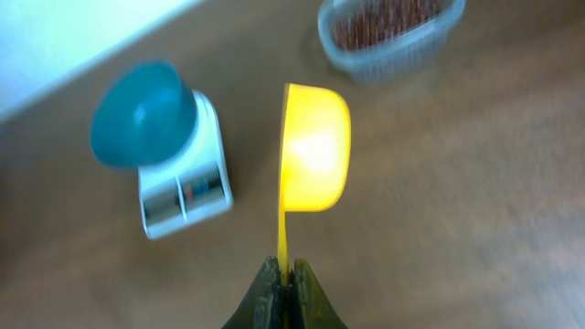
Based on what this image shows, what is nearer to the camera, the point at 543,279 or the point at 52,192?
the point at 543,279

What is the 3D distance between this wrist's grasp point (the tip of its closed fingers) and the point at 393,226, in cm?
27.0

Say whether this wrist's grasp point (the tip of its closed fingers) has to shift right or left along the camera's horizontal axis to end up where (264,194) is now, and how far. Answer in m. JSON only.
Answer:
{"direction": "left", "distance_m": 0.035}

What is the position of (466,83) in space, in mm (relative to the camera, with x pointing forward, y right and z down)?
(359, 216, -98)

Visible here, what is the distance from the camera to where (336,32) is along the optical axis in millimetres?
404

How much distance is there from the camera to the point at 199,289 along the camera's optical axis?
399 mm

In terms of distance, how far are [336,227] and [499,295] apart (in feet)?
0.559

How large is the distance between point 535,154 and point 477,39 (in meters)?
0.163

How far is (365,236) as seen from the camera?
34.3 centimetres

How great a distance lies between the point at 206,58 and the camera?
1.843 feet

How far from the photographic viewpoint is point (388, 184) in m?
0.354

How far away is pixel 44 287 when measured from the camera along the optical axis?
511 mm

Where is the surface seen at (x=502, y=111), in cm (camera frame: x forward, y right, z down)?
(33.4, 24.1, -6.0)

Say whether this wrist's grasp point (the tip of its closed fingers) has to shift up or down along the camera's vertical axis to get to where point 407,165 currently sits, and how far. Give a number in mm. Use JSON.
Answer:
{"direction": "up", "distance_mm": 33}

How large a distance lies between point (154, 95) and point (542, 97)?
1.725 feet

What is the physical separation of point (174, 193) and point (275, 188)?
16.0 centimetres

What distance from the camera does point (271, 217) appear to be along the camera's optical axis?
39.5 cm

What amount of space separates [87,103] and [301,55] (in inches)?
20.16

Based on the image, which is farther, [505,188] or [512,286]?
[505,188]

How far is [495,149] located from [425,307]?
18.6 centimetres

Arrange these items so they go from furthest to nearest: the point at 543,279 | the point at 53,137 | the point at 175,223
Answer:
the point at 53,137
the point at 175,223
the point at 543,279

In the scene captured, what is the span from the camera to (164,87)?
0.475 m

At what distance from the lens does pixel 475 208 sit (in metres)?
0.311

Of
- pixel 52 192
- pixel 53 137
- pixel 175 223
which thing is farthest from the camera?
pixel 53 137

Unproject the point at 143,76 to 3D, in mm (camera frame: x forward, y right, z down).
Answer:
(461, -229, -137)

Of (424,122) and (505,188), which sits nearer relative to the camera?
(505,188)

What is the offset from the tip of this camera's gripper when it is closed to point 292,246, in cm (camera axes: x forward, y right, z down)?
(27.7, 0.3, 6.8)
